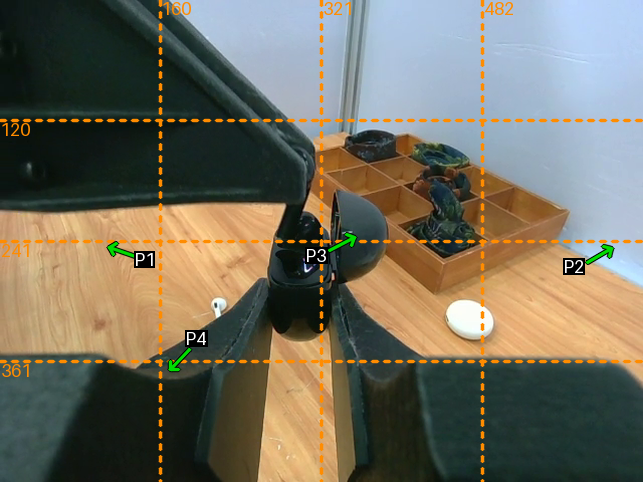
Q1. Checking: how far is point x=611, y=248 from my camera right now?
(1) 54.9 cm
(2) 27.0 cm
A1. 1

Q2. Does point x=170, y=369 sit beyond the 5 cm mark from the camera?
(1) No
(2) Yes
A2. 2

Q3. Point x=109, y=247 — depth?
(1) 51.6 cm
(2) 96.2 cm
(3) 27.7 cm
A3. 1

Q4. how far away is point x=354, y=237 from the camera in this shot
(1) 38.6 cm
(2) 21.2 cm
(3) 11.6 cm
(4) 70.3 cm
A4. 3

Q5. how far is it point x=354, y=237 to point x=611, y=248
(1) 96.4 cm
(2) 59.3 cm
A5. 2

